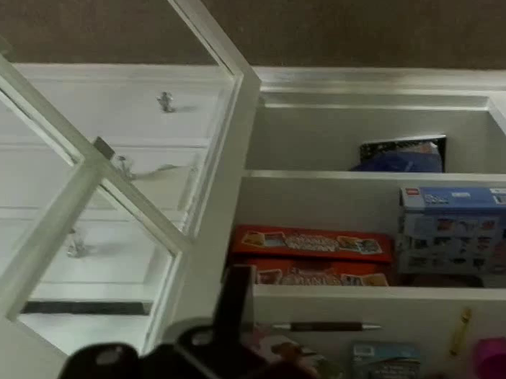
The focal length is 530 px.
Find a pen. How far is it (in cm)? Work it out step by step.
Location: (311, 325)
Edges: (272, 325), (381, 327)
Size in pixels = √((381 - 272)² + (327 - 325)²) = 109 px
Real size ≈ 14.1 cm
Distance from the camera = focal length × real size / size in pixels = 530 × 14.1 / 109 = 68.6 cm
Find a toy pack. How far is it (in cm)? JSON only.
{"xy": [461, 223], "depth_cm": 87.3}
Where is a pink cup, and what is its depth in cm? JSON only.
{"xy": [496, 356], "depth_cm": 66.4}
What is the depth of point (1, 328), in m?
0.339
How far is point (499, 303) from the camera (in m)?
0.652
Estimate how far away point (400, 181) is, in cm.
90.0
